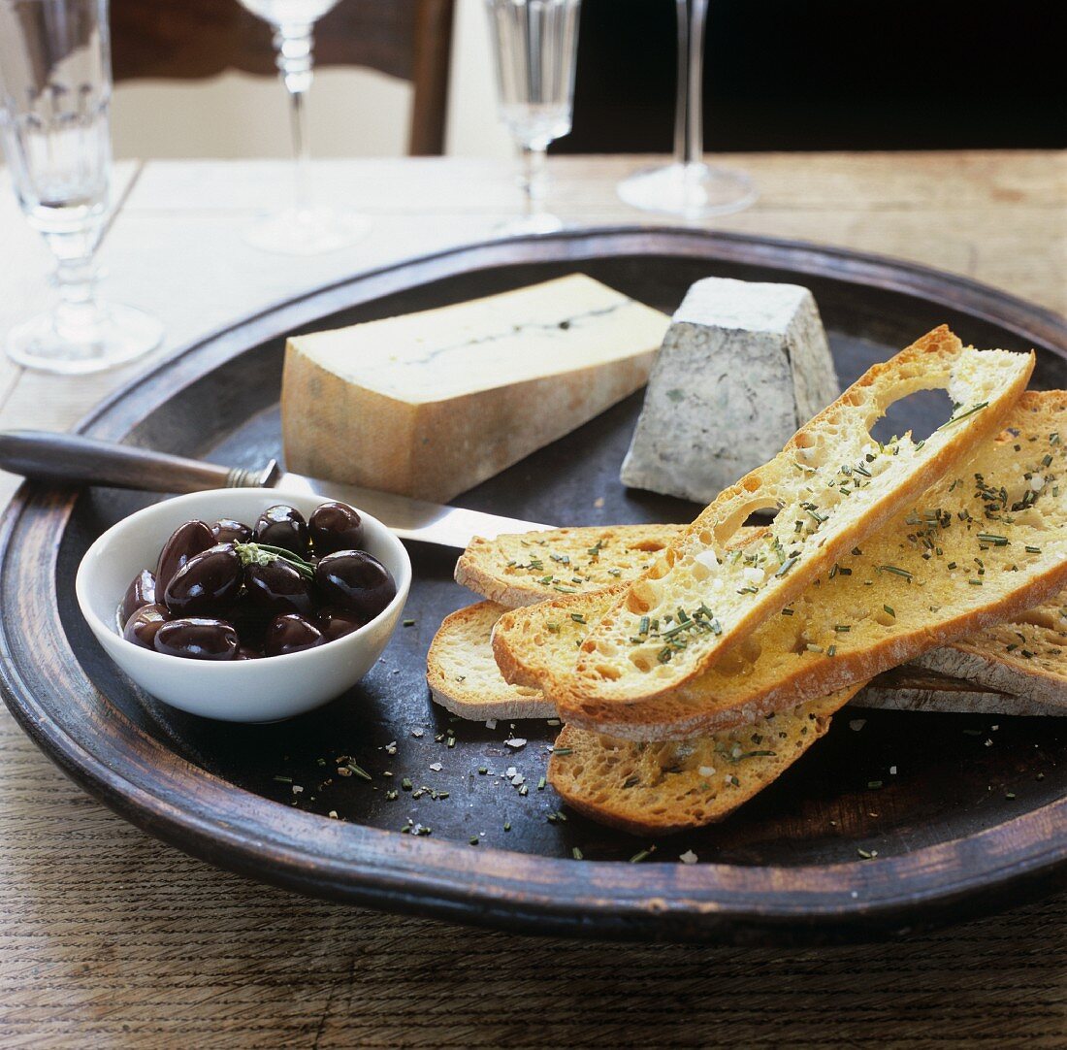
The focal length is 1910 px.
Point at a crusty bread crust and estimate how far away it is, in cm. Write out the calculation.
Position in the image: (797, 501)
Opposite edges: (566, 705), (1002, 351)
Size in the image = sqrt((1002 - 566)**2 + (705 - 351)**2) = 562 px
True size ~ 17.3 cm
Distance from the camera = focal length * true size / size in the image = 1910 * 17.3 / 562 = 58.8 cm
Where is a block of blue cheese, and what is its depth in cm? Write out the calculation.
Position in the image: (461, 386)
Opposite edges: (281, 431), (665, 329)
Size in the image = sqrt((665 - 281)**2 + (431 - 329)**2) = 397 px
True size ~ 15.1 cm
Distance from the camera = focal length * true size / size in the image = 1910 * 15.1 / 397 = 72.6 cm
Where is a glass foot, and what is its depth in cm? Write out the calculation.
Position in the image: (689, 190)
Opposite edges: (618, 189), (756, 192)
Size in the image = sqrt((756 - 618)**2 + (192 - 189)**2) = 138 px
True size ~ 7.4 cm
Distance from the camera = focal length * true size / size in the image = 1910 * 7.4 / 138 = 102.4 cm
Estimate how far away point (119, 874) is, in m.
0.545
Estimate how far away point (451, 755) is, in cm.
56.6
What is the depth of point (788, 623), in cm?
56.7
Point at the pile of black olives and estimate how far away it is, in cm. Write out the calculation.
Position in the image: (257, 586)
Opposite edges: (118, 613), (387, 569)
Size in the image = sqrt((387 - 118)**2 + (613 - 569)**2) = 273 px
True size ~ 8.1 cm
Distance from the camera = focal length * true size / size in the image = 1910 * 8.1 / 273 = 56.7 cm
